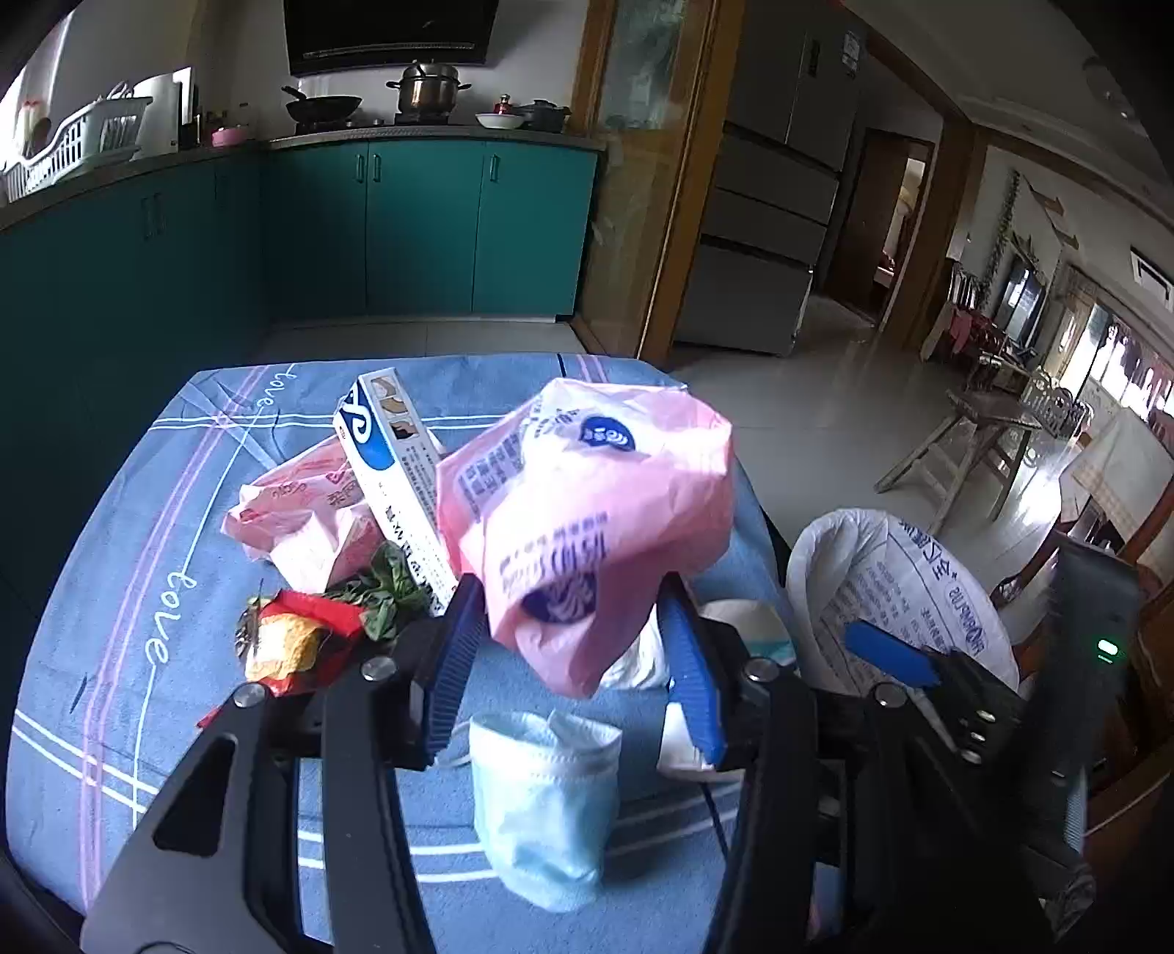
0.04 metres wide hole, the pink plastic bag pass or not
no
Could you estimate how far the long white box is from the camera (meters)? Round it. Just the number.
0.21
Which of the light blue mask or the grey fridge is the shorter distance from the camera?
light blue mask
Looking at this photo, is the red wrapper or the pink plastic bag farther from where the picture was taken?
red wrapper
